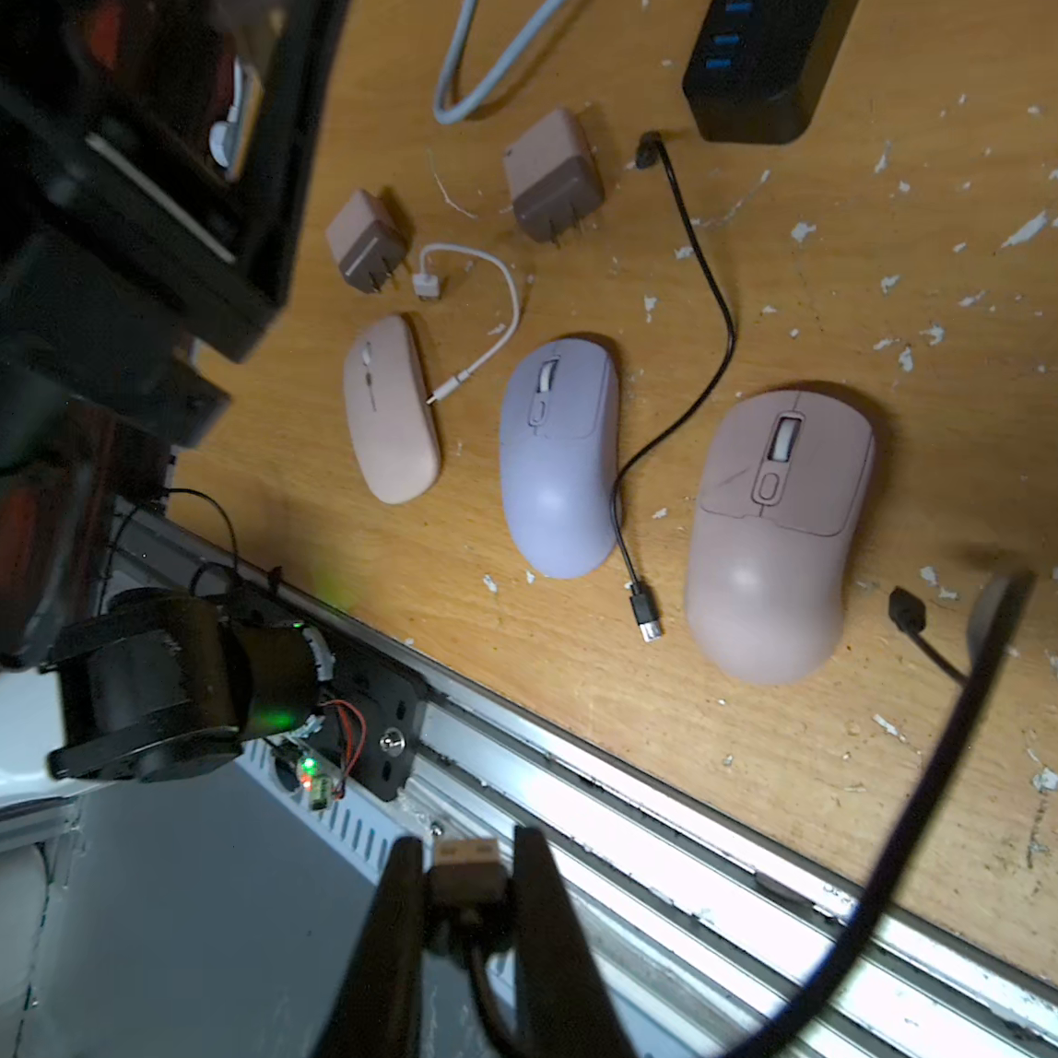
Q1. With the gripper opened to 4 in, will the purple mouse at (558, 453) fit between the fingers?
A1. Yep

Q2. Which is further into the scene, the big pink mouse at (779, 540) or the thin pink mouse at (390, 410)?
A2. thin pink mouse

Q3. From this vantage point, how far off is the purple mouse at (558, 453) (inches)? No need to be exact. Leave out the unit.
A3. 11

